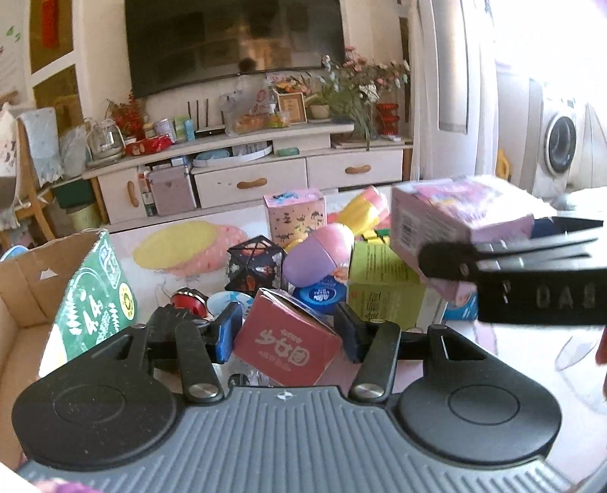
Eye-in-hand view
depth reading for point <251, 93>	114.1 centimetres.
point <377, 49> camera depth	117.9 centimetres.
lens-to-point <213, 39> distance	110.6 centimetres.
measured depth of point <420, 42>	93.9 centimetres.
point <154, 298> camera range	27.3 centimetres.
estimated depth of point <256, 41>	113.3 centimetres.
